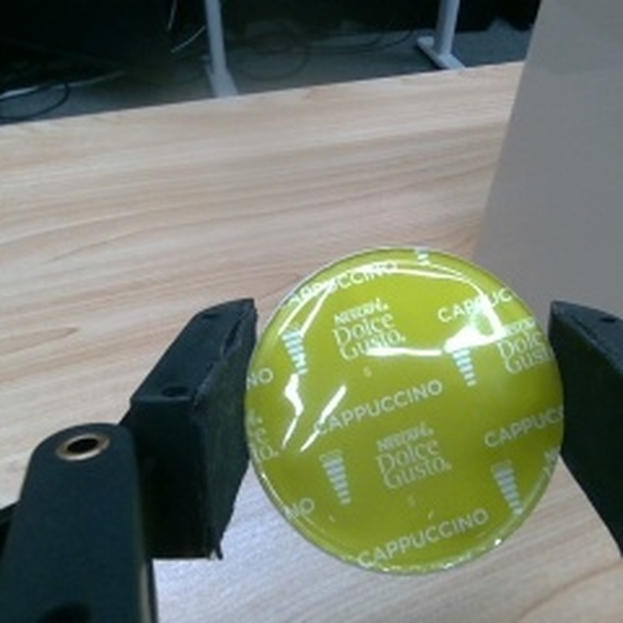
Operator: camera to the yellow-green Dolce Gusto cappuccino capsule distance pls
Use cm.
Robot: Estimated at 8.2 cm.
Operator: How far should the jaws open to grab the yellow-green Dolce Gusto cappuccino capsule? Use cm.
Robot: I'd estimate 5.0 cm.
